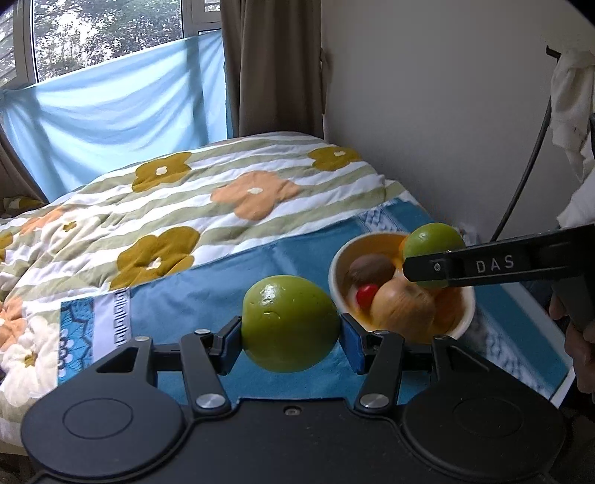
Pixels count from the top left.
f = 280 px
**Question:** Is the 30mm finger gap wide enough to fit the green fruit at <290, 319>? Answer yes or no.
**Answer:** no

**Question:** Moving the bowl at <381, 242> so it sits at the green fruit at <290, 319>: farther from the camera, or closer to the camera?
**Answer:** closer

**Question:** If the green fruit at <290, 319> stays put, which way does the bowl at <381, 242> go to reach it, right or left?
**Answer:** left

